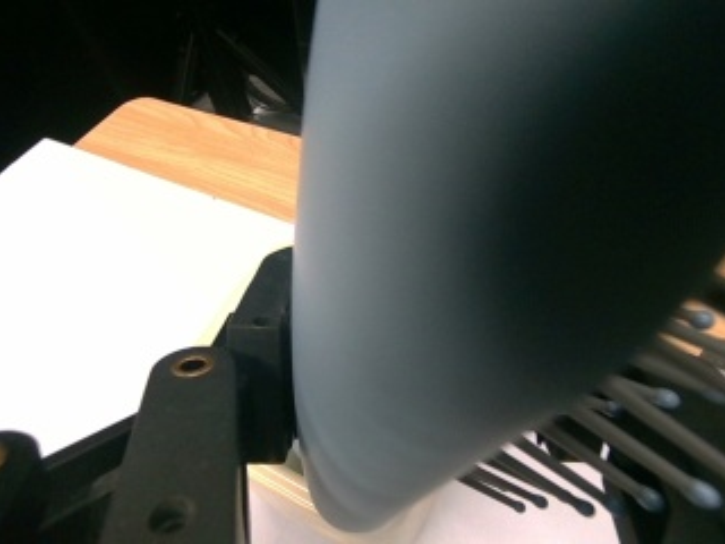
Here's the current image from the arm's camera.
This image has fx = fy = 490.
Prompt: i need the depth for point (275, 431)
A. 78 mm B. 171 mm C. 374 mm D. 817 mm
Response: A

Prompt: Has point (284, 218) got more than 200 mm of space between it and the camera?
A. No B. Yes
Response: B

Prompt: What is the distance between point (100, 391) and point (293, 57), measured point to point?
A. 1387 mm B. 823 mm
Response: A

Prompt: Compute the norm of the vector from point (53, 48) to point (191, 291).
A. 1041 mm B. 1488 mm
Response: A

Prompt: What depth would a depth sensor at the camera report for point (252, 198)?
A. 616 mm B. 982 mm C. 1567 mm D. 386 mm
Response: D

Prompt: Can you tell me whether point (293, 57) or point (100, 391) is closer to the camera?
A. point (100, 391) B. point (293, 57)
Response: A

